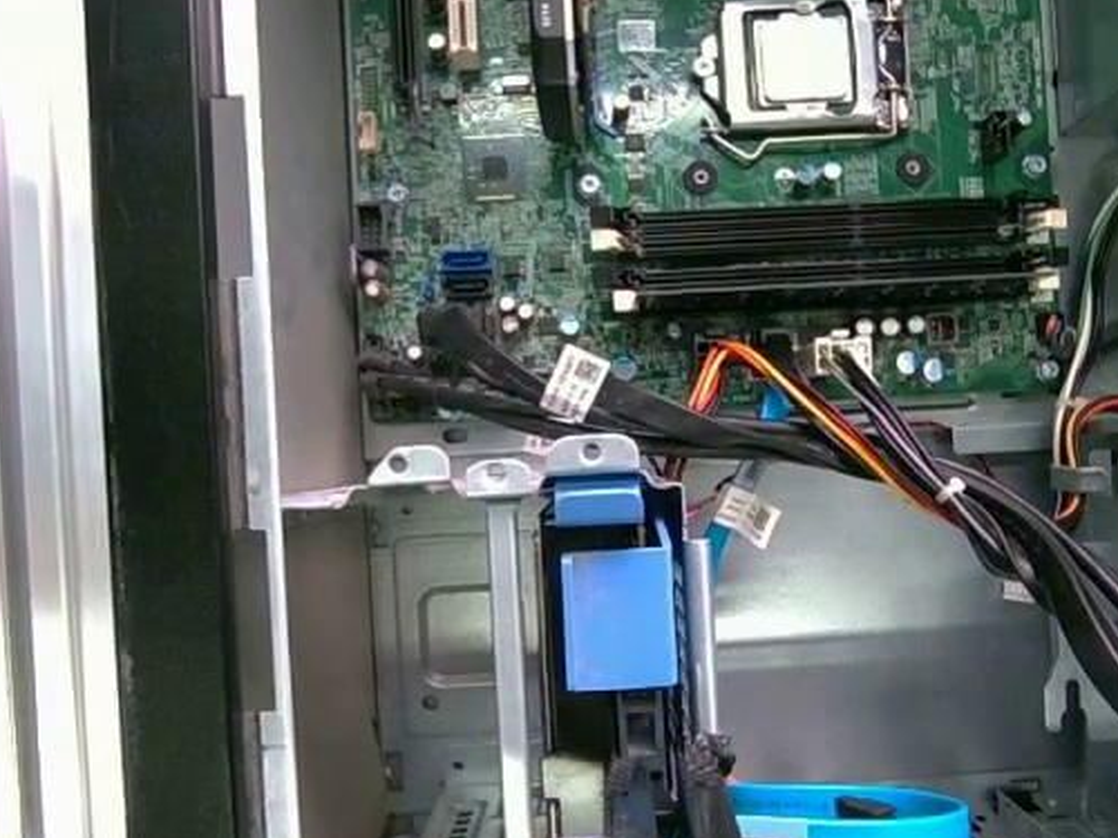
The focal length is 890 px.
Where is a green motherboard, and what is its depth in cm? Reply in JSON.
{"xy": [459, 162], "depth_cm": 30.7}
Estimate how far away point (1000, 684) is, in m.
0.329
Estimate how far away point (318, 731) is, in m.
0.240
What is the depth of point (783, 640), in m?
0.327
